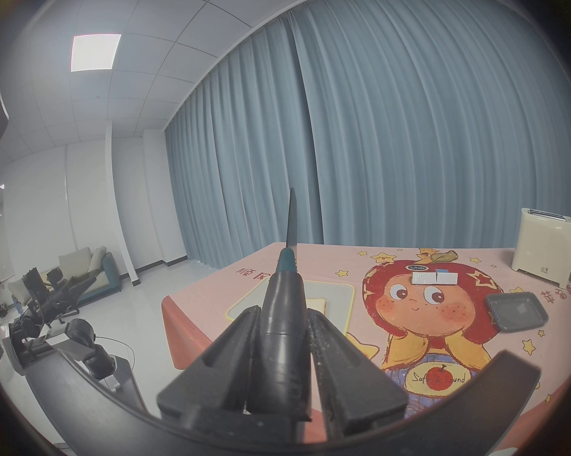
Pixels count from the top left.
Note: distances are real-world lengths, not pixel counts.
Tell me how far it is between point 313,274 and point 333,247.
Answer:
21.4 centimeters
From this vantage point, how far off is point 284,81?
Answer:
104.7 centimeters
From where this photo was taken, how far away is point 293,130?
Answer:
113.1 centimeters
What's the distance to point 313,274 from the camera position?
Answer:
45.9 centimeters
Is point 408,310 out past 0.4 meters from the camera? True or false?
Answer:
false
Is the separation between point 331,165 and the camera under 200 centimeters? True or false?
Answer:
true
